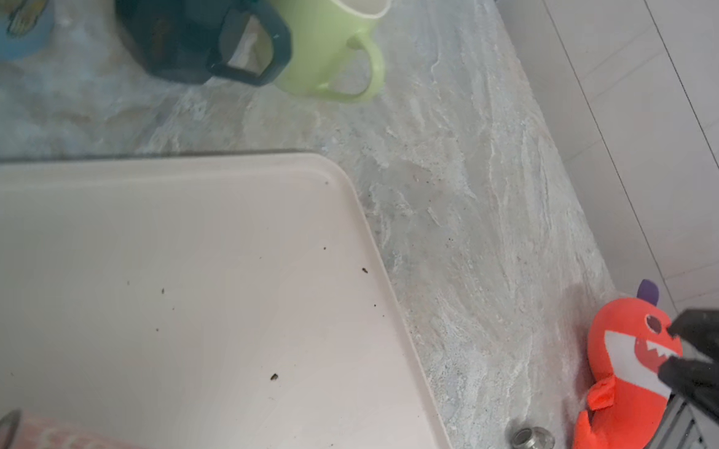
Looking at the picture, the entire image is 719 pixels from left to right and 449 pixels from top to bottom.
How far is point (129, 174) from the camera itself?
11.50 inches

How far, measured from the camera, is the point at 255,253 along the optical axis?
1.028ft

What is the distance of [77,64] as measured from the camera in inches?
12.26

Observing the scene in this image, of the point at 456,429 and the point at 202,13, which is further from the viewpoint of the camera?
the point at 456,429

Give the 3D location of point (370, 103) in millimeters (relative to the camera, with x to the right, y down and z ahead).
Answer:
(14, -113, 448)

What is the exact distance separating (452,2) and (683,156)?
1.315 feet

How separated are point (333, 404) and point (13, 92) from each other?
265 millimetres

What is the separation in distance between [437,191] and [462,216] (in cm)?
4.0

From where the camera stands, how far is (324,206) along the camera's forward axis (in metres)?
0.361

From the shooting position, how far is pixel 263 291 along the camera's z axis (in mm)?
305

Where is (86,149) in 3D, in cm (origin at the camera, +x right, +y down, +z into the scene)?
(-16.6, -4.0, 29.1)

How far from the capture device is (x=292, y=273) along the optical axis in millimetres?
322

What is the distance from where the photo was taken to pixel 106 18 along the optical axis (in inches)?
13.25

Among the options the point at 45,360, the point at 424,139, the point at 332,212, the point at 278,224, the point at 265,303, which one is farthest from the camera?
the point at 424,139

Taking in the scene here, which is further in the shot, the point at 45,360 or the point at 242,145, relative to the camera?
the point at 242,145

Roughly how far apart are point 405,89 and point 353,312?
26.5 cm

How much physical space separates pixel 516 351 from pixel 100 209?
38.2 cm

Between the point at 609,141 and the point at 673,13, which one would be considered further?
the point at 609,141

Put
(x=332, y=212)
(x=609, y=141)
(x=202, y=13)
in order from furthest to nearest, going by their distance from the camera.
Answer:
(x=609, y=141), (x=332, y=212), (x=202, y=13)

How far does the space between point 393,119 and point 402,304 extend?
0.194 m

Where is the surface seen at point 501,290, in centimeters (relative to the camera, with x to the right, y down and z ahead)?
(16.3, 7.1, 44.7)

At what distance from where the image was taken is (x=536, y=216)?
0.539 m

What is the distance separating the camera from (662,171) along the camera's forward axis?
1.935 ft
